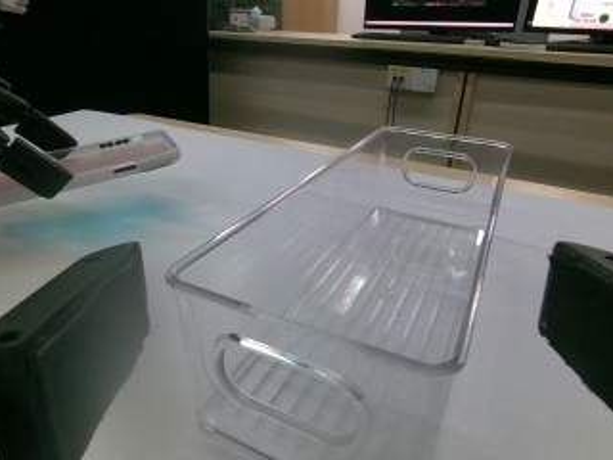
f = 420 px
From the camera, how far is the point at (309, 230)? Around 24.2 cm
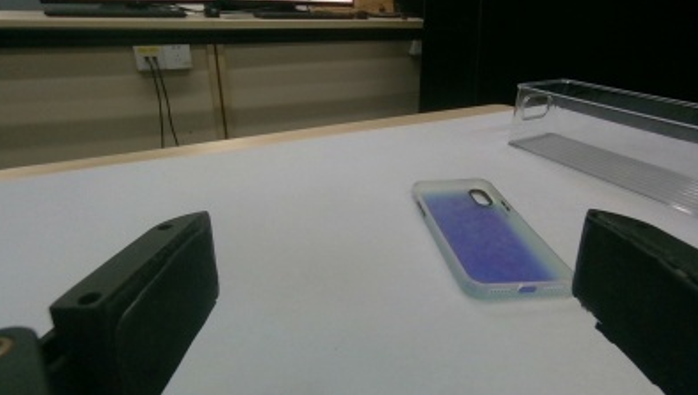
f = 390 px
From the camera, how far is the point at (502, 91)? Around 126.7 cm
